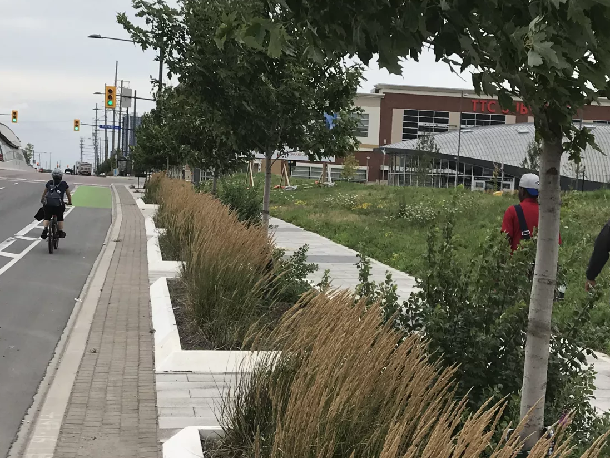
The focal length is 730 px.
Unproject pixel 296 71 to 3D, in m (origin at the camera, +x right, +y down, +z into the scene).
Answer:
(-0.11, -2.04, 9.48)

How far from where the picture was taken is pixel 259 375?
14.2 feet

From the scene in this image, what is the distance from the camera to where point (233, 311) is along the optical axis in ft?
23.9

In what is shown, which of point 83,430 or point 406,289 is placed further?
point 406,289

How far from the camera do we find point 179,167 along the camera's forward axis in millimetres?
38332

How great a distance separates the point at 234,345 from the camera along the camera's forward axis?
6.98 metres

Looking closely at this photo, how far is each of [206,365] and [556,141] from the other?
4.16 meters

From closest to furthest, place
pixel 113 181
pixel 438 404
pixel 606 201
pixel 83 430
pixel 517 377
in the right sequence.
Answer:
pixel 438 404 → pixel 517 377 → pixel 83 430 → pixel 606 201 → pixel 113 181

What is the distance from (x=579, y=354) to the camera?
13.1 feet

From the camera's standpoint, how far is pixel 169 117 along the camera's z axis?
17.7m

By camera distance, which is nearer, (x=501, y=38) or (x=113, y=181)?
(x=501, y=38)

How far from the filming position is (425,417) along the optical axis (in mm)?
2969

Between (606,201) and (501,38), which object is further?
(606,201)

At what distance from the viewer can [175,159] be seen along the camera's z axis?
3202 centimetres

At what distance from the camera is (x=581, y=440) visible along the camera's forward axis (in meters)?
3.61

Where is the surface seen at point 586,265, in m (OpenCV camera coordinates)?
(4.56, 0.60, 11.83)

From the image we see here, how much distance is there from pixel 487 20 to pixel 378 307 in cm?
210

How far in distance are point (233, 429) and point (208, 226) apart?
5.09m

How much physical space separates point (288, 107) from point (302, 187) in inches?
1382

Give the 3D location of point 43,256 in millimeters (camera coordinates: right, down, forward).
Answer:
(-5307, 565, 14789)

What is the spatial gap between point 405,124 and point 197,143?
6201 cm

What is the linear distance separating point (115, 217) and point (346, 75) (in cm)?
1797

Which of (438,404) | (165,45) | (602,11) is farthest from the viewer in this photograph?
(165,45)
